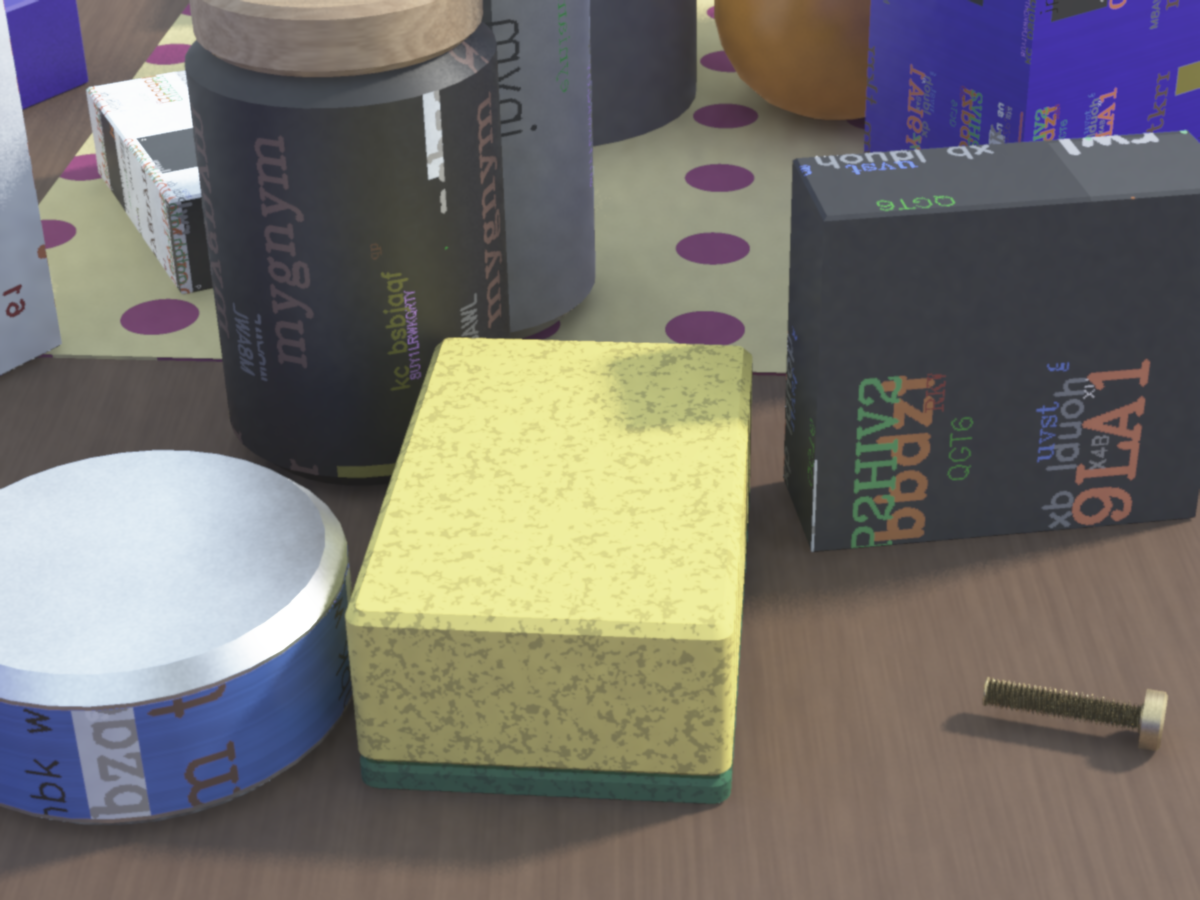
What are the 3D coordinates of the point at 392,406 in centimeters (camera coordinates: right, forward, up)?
(-4.7, 47.7, 1.0)

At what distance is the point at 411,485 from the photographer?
0.419m

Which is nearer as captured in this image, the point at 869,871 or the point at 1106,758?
the point at 869,871

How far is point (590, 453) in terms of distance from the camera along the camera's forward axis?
428 millimetres

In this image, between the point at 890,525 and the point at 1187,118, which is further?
the point at 1187,118

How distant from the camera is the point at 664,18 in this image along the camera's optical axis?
65.7 centimetres

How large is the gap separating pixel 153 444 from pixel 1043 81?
0.754 ft

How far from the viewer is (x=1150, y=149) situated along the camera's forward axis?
0.451m

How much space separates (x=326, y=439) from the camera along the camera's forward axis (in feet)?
1.578

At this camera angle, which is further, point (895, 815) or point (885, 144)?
point (885, 144)

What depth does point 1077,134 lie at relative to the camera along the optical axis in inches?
20.36

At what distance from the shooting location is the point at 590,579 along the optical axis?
0.390m

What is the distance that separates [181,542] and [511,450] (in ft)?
0.223

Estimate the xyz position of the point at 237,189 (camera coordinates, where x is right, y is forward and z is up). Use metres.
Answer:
(-0.078, 0.456, 0.056)

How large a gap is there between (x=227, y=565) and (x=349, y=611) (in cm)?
3.4

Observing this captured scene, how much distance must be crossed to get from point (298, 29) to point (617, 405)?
0.332 feet

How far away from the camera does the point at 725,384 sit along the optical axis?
45.1 centimetres

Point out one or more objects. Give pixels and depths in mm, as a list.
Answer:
- can (164, 634): 387 mm
- sponge (560, 575): 391 mm
